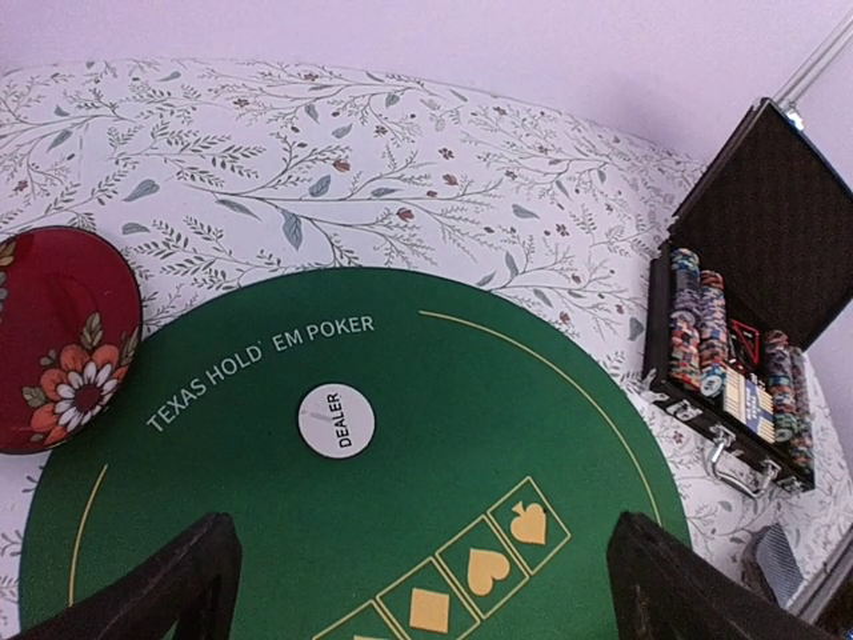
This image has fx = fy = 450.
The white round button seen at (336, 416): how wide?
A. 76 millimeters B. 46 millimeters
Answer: B. 46 millimeters
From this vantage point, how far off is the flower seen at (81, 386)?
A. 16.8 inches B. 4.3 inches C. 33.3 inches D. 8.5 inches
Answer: D. 8.5 inches
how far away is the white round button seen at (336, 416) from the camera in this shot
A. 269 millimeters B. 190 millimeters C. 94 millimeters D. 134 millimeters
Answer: A. 269 millimeters
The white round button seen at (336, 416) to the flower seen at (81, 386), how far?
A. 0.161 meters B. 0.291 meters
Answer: A. 0.161 meters
